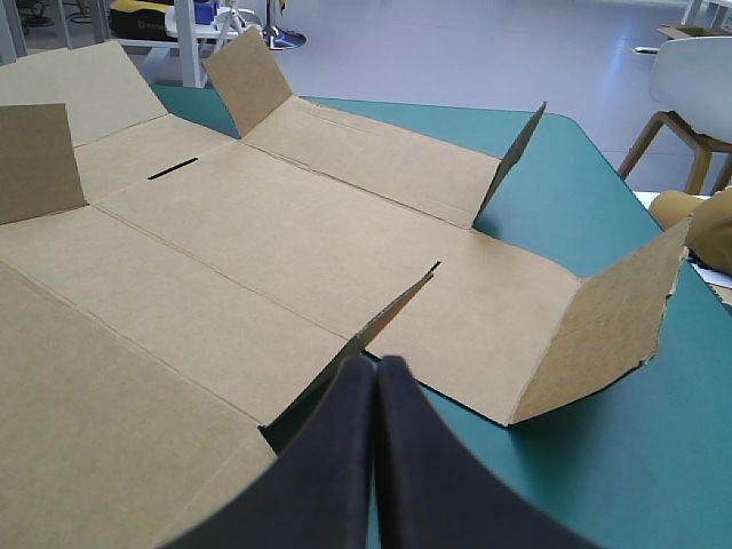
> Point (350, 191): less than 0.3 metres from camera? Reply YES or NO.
NO.
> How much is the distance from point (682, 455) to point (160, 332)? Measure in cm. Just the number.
32.6
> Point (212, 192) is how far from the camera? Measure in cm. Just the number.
51.3
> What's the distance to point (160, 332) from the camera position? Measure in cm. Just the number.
36.6
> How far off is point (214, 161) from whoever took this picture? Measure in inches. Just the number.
22.1
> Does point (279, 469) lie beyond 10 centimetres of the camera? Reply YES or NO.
NO.
